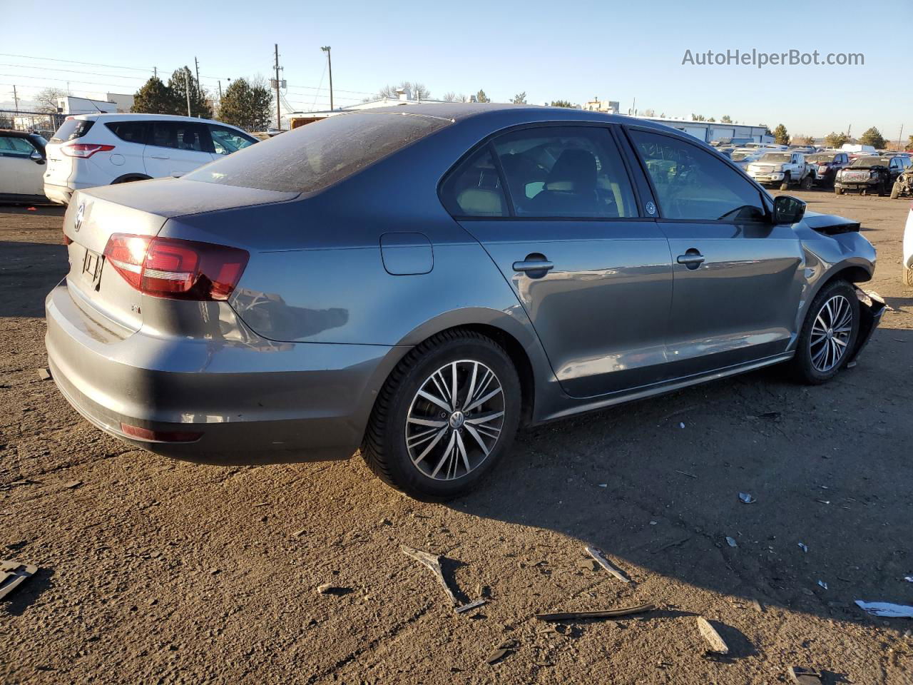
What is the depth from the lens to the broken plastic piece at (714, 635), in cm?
247.6
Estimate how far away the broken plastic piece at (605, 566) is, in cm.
289.8
